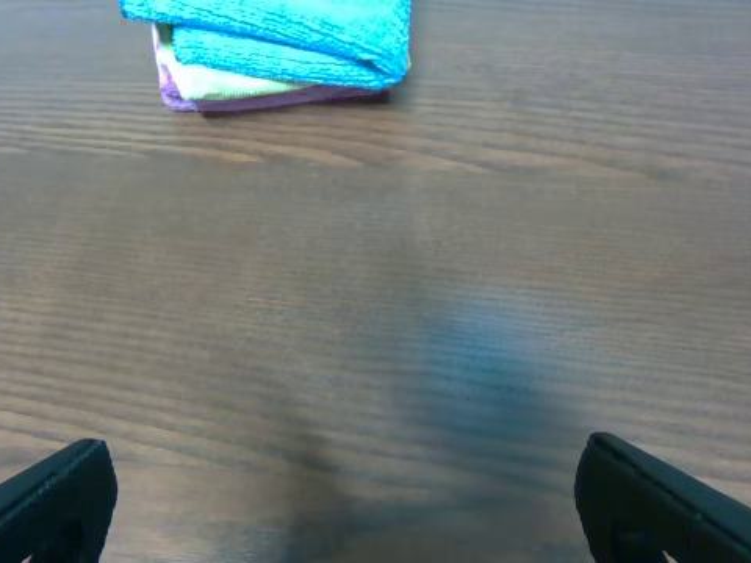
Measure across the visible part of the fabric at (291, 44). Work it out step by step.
Physical size ≈ 13.2 cm
Edge pixels: (174, 44), (407, 44)
Apparent size = 407 − 174 = 233 px
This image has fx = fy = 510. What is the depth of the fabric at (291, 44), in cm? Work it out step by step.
Distance = focal length × physical size / apparent size = 510 × 13.2 / 233 = 28.9 cm
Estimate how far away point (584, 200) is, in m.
0.28
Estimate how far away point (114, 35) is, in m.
0.40
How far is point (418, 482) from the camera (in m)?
0.19
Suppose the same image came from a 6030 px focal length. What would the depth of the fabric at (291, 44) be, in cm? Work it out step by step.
Distance = focal length × physical size / apparent size = 6030 × 13.2 / 233 = 341.6 cm
